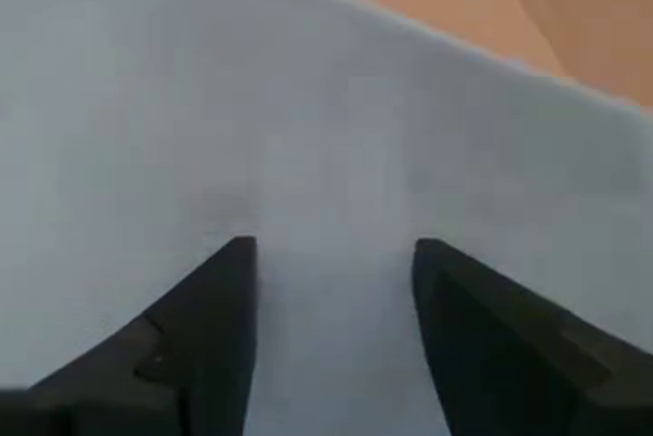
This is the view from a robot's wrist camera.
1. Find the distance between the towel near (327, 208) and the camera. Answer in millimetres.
118 millimetres
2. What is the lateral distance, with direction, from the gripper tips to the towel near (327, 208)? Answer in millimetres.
3 millimetres left
